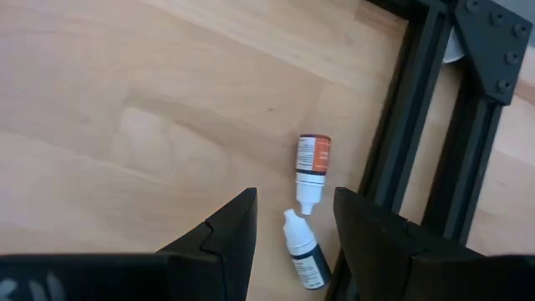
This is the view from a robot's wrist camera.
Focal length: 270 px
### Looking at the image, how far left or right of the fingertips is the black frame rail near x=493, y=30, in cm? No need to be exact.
14 centimeters right

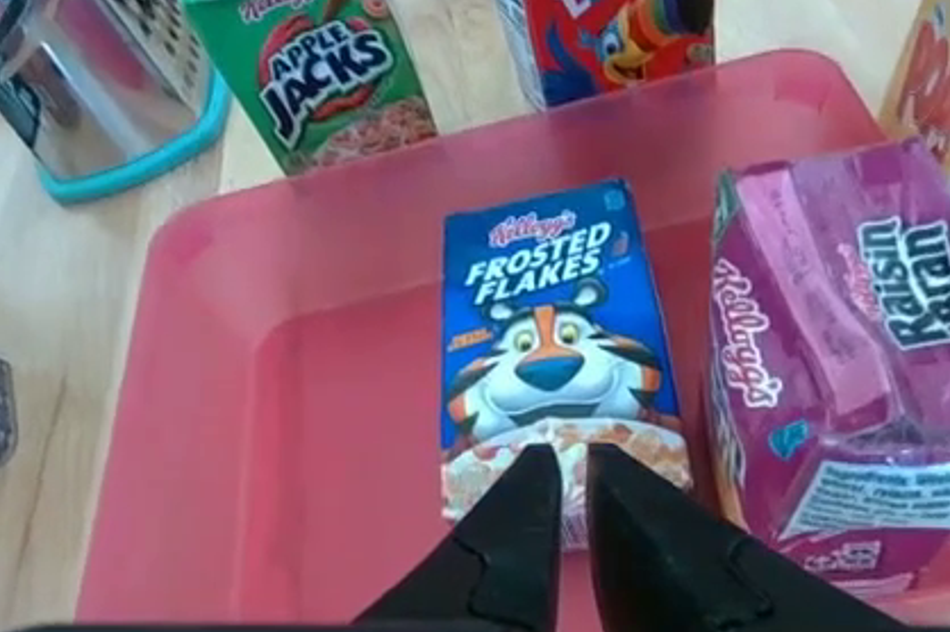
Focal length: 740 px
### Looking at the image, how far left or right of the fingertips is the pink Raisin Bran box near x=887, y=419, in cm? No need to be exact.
6 centimeters right

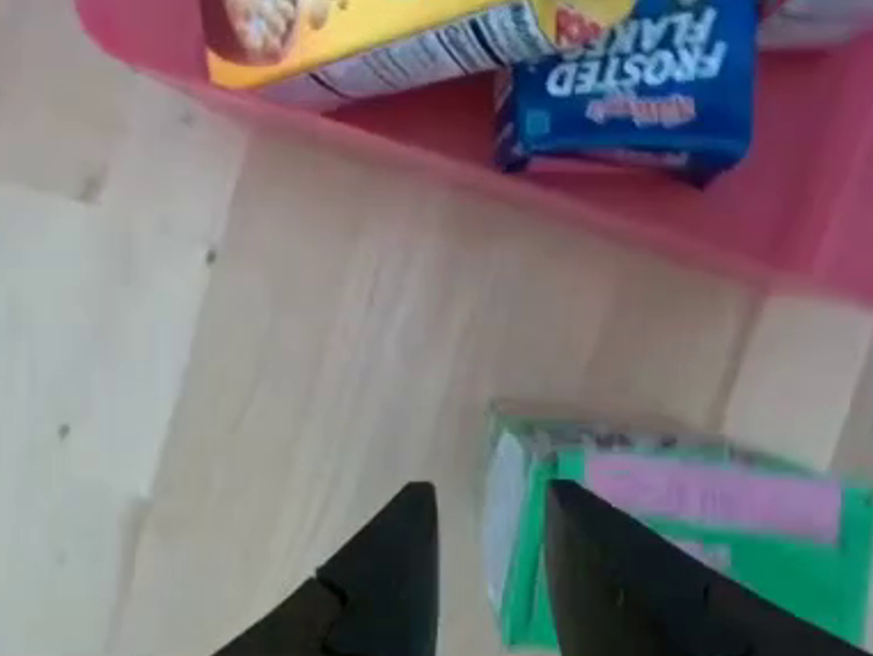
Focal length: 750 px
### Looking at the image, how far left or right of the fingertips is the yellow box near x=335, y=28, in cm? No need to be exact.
3 centimeters left

